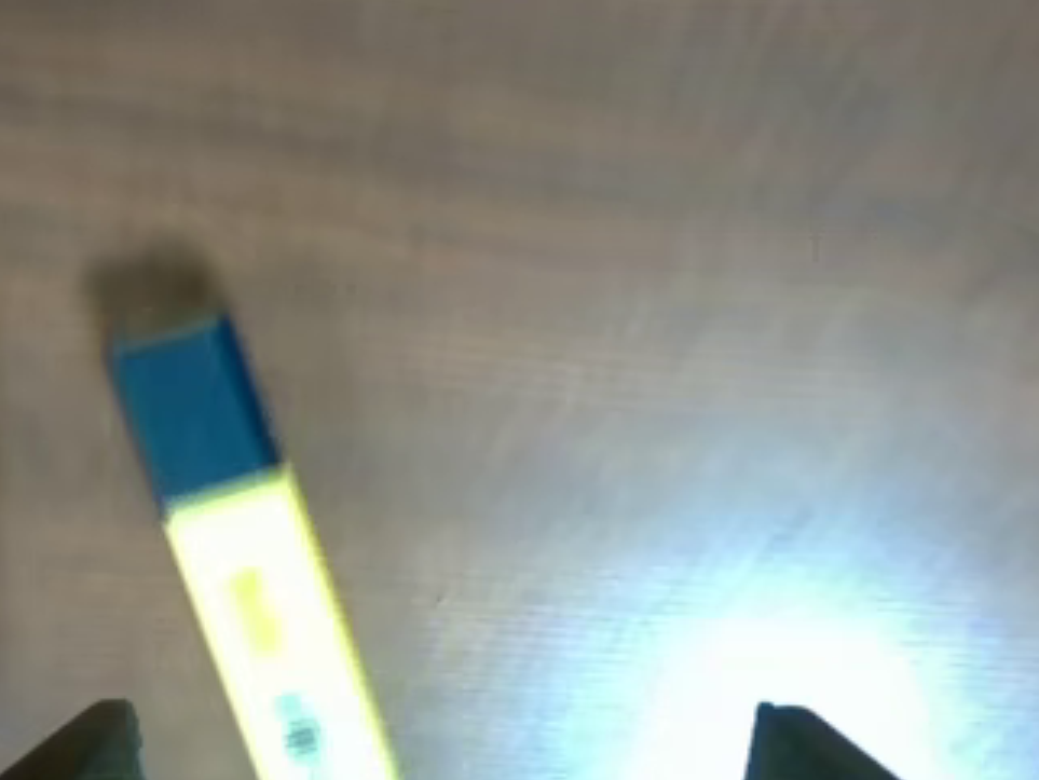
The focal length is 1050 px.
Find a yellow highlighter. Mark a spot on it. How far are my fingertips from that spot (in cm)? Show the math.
Where the fingertips would meet: pixel (451, 754), depth ~ 9.5 cm
Yellow highlighter: pixel (237, 522), depth ~ 19.6 cm
Ahead = object depth - fingertip depth = 19.6 - 9.5 = 10.1 cm
Right of the fingertips ~ -4.0 cm
Down from the fingertips ~ -0.6 cm
Distance = sqrt(ahead**2 + right**2 + down**2) = sqrt(10.1**2 + (-4.0)**2 + (-0.6)**2) = 10.9 cm
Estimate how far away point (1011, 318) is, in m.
0.222
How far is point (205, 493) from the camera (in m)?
0.194
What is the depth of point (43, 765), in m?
0.077
